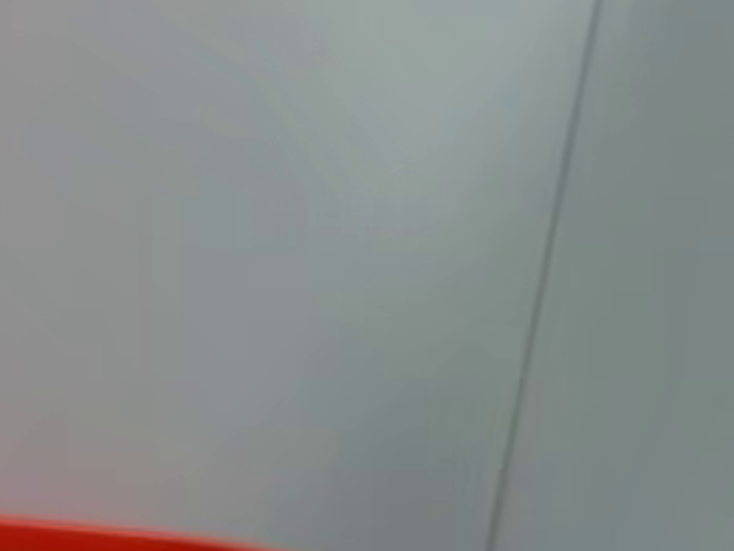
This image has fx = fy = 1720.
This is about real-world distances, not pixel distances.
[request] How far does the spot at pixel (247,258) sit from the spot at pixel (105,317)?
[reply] Looks like 62 mm.
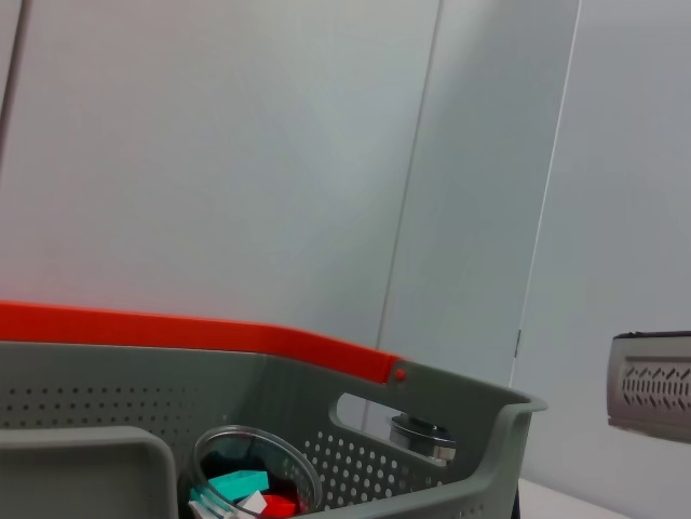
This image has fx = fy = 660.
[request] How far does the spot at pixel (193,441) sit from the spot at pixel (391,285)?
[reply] Looks like 290 mm.
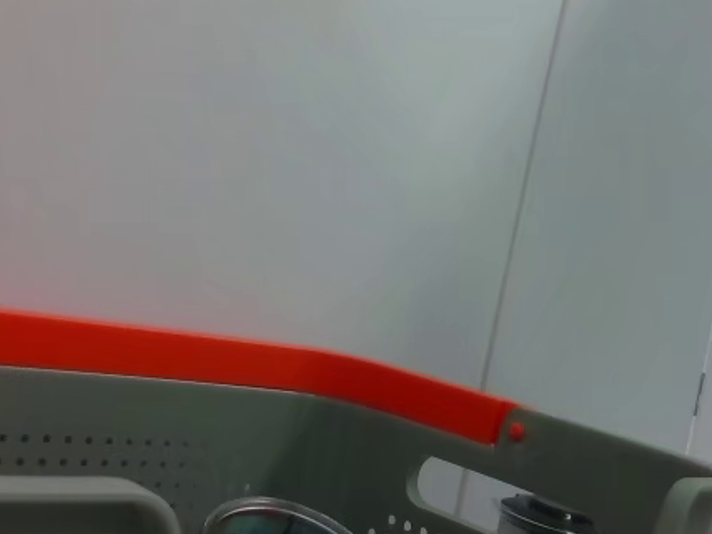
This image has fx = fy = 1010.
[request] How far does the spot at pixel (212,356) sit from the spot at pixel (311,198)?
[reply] Looks like 110 mm.
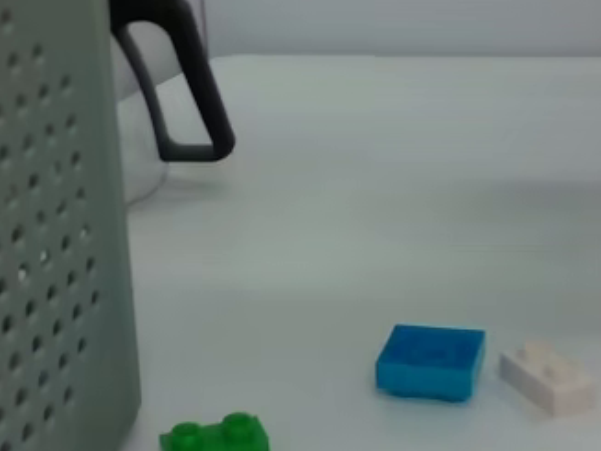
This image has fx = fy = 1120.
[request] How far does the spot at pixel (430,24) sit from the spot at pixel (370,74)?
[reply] Looks like 87 mm.
